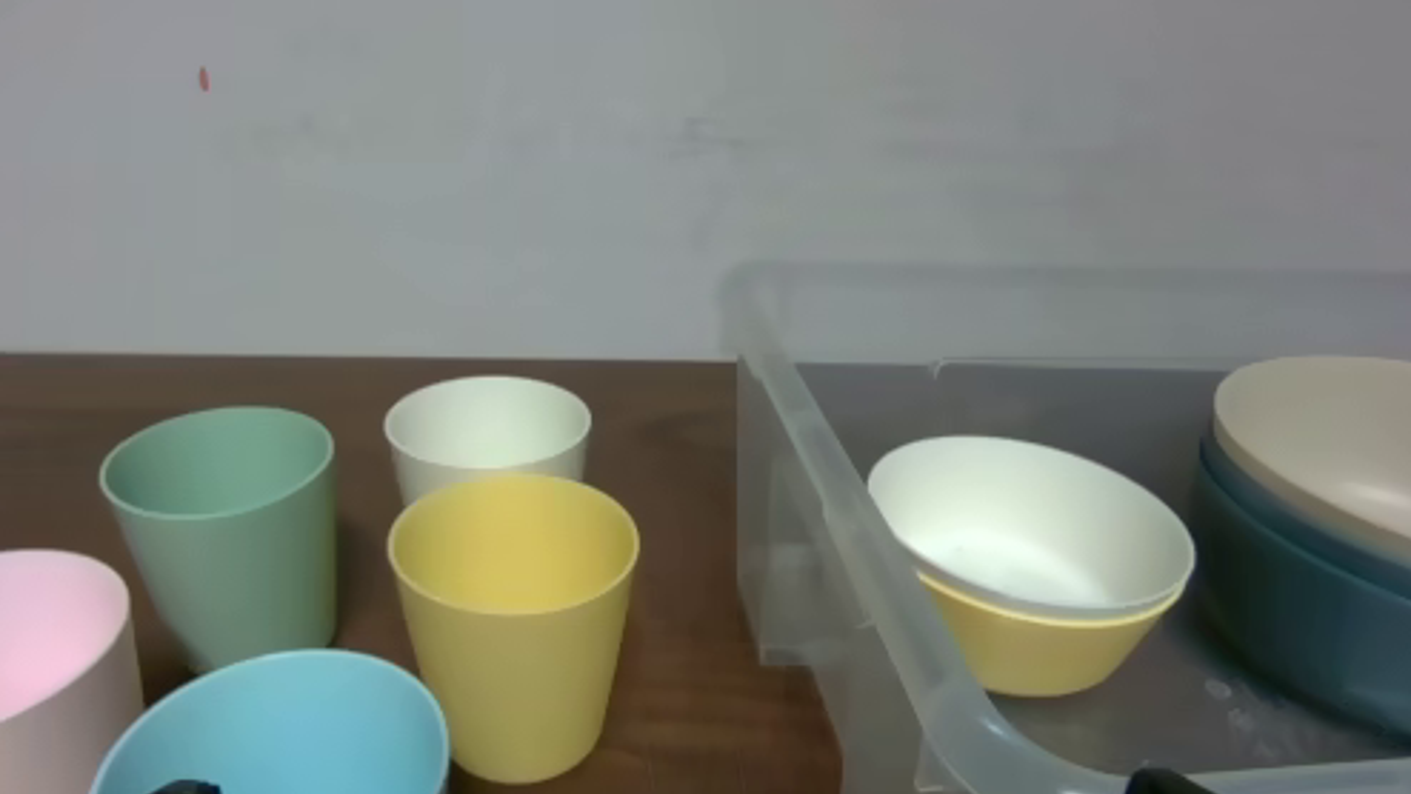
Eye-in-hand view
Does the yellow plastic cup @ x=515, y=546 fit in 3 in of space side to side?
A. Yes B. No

A.

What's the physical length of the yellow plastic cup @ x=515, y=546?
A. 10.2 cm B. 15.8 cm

A.

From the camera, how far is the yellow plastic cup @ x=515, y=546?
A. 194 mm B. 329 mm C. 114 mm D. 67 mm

B.

